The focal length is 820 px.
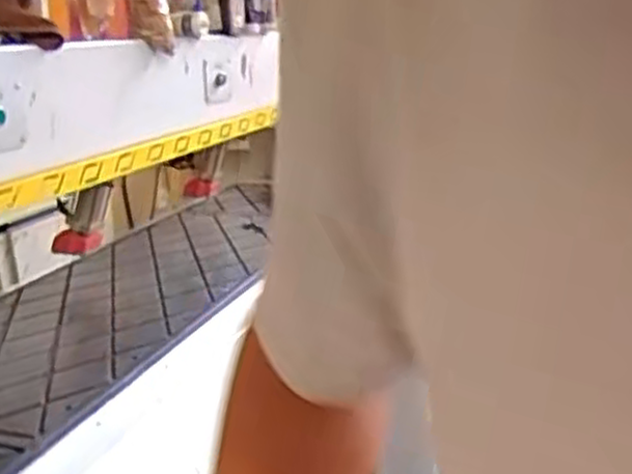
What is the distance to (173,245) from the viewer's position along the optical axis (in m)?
1.85

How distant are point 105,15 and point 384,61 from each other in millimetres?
1261

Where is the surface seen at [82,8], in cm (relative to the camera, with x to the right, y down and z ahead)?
(-39.0, -38.3, 134.4)

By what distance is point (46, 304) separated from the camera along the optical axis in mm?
1472

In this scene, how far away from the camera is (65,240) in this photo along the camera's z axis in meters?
1.61

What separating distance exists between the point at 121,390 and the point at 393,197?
36.57 inches

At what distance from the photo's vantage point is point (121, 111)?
147.6 cm

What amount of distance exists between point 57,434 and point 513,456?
85.1 cm

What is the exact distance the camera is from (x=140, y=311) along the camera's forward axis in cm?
141.4

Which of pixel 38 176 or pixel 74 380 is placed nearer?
pixel 74 380

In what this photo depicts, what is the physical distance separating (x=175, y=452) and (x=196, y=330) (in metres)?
0.24

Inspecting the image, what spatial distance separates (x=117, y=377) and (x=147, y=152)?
560mm

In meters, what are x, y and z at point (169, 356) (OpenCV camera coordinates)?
(-0.226, 0.185, 1.256)

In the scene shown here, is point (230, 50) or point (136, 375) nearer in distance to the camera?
point (136, 375)

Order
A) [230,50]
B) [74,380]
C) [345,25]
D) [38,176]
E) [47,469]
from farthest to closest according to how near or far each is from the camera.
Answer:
[230,50], [38,176], [74,380], [47,469], [345,25]

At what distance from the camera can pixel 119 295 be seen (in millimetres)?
1527

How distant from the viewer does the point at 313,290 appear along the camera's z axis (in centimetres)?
36.2

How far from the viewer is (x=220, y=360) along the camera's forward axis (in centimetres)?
133.6

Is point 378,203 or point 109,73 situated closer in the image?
point 378,203

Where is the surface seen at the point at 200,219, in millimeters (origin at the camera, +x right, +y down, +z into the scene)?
(-295, -45, 2086)

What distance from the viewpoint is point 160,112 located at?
162.1 cm

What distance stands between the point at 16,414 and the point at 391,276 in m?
0.86

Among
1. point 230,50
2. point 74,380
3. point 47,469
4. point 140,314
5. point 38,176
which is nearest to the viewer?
point 47,469
